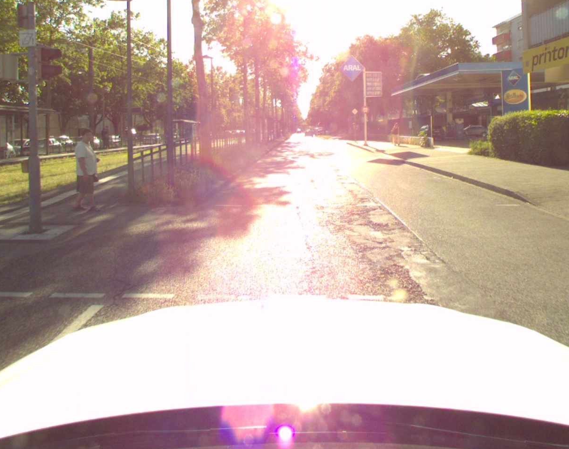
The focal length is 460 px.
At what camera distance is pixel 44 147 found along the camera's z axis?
2592 cm

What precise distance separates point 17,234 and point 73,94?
170ft

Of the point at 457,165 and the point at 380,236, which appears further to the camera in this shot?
the point at 457,165

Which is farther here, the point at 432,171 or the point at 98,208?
the point at 432,171

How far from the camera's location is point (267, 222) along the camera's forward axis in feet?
25.0

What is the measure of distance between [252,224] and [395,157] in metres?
17.6

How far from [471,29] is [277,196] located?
6485 centimetres

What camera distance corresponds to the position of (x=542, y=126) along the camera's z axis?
14.8 m

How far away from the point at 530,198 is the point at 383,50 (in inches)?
2245

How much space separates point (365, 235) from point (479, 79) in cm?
3083

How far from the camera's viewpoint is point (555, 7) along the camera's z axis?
12.5 metres

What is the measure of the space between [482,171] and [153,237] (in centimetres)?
1074

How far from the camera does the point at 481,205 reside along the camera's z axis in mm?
8950

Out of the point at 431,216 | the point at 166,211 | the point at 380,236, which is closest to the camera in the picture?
the point at 380,236

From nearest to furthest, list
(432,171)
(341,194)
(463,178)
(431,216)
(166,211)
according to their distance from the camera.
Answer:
(431,216)
(166,211)
(341,194)
(463,178)
(432,171)

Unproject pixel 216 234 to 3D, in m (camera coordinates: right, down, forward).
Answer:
(-0.99, 0.12, 6.86)

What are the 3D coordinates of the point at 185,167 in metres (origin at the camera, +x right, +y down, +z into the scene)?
(-2.86, -1.67, 13.28)

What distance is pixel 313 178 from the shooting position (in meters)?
14.2

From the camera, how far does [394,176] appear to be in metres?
14.5

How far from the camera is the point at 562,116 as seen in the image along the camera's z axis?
1453 centimetres

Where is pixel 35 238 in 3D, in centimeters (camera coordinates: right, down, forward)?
(-352, 16, 669)

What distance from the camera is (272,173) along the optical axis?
15592 mm

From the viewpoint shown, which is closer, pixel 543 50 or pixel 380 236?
pixel 380 236
